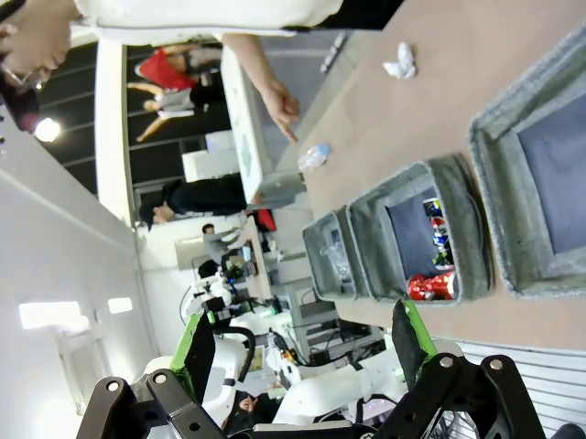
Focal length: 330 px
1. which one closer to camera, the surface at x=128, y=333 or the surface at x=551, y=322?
surface at x=551, y=322
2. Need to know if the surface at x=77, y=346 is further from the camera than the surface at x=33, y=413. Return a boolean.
true
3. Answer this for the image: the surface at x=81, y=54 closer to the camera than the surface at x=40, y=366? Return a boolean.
false
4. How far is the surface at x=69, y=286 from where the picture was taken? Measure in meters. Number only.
2.81
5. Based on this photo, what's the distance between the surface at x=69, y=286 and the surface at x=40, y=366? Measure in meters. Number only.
1.12
